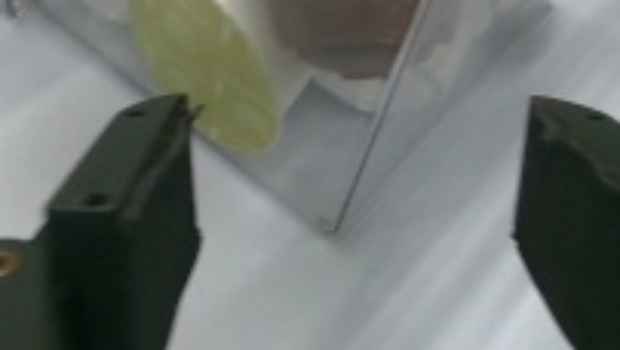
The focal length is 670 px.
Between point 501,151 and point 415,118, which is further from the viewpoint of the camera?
point 501,151

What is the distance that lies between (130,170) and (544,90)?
0.18 meters

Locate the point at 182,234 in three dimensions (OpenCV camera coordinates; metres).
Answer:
(-0.018, 0.008, 0.096)

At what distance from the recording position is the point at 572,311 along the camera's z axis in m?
0.09

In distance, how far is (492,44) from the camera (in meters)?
0.20

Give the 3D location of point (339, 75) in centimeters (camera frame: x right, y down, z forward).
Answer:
(0.6, -2.0, 13.6)

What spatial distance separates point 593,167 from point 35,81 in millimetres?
173

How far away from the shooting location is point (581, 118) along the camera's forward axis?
97 mm

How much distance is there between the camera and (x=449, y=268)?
0.18 m

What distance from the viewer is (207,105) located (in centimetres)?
18.1

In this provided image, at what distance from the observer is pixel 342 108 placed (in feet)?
0.47

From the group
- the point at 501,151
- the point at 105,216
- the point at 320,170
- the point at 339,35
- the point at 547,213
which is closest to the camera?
the point at 105,216

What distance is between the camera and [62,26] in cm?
21.4

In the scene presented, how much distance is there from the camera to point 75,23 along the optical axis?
20.5cm

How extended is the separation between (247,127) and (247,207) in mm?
26

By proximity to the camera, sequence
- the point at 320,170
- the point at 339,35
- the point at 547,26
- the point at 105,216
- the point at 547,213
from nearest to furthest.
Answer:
1. the point at 105,216
2. the point at 547,213
3. the point at 339,35
4. the point at 320,170
5. the point at 547,26

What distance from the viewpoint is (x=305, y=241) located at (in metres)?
0.18

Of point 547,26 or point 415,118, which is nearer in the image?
point 415,118

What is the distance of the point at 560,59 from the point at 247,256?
0.438ft

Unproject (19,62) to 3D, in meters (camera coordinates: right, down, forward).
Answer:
(-0.091, -0.035, 0.208)

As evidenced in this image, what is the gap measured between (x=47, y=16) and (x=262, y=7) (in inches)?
4.35

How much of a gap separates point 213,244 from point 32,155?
0.06 m

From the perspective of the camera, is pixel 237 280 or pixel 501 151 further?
pixel 501 151
